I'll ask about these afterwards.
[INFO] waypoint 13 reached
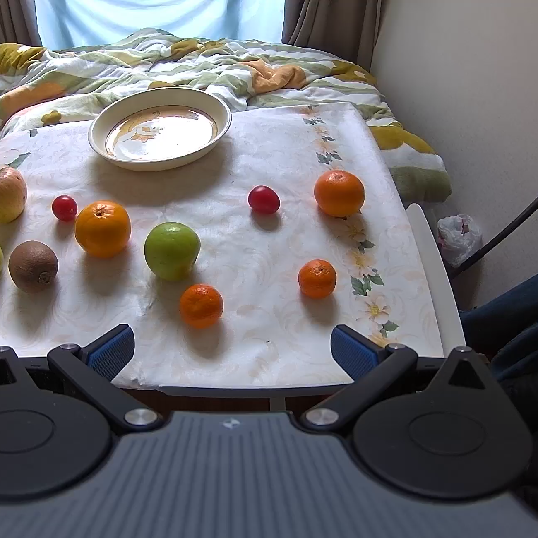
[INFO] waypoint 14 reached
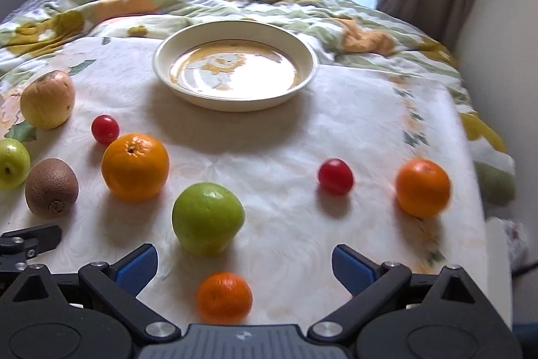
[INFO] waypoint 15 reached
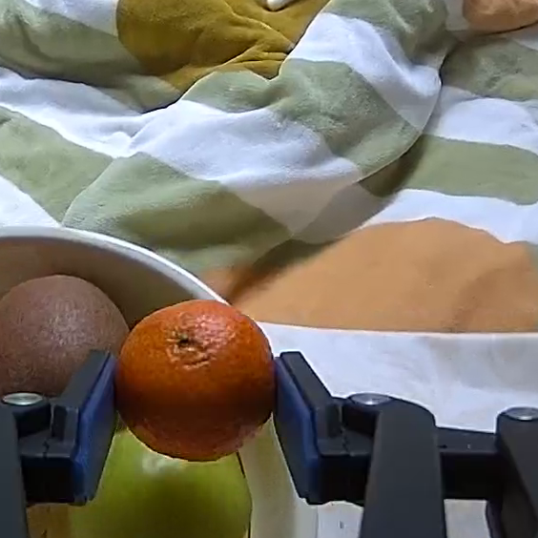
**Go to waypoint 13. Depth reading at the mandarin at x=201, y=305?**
24.2 cm

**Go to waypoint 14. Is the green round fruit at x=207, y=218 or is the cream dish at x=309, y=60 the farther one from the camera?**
the cream dish

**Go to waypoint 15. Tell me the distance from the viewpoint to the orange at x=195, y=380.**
11.7 cm

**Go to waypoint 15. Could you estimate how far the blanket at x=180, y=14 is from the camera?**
58.2 cm

